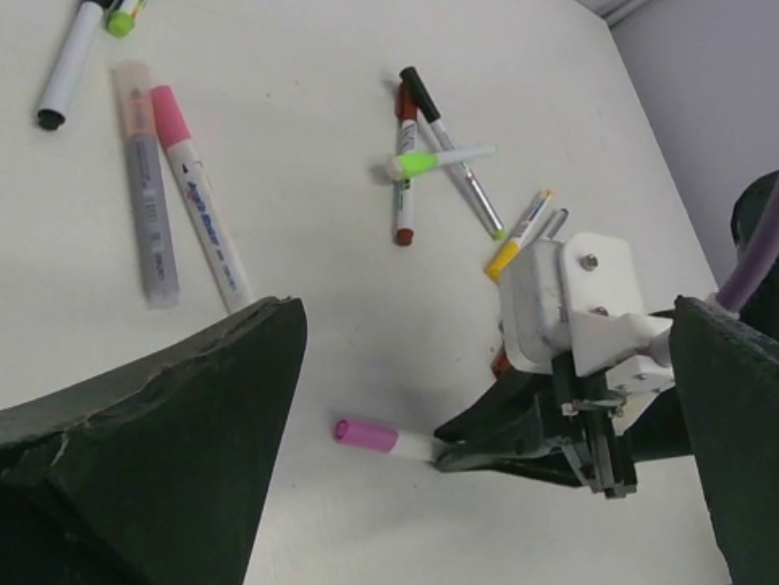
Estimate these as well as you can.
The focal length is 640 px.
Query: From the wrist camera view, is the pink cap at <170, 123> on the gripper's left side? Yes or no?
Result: Yes.
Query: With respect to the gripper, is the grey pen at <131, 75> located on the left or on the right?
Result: For the grey pen at <131, 75>, it's left.
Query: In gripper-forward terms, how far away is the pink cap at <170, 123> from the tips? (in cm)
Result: About 14.6cm along the axis.
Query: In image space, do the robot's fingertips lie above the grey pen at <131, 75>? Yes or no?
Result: No.
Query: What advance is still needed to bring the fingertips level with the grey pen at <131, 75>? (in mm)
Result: Looks like 161mm.
